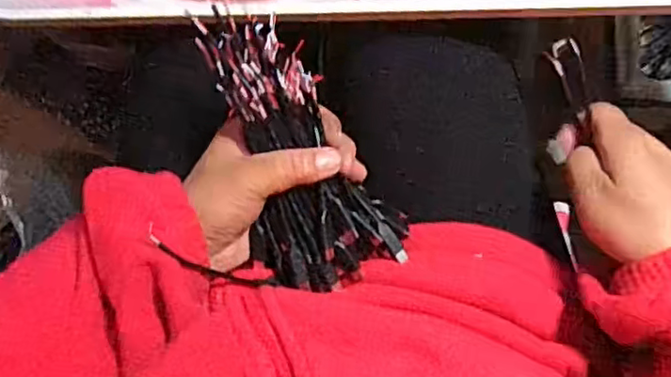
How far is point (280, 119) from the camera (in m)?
0.356
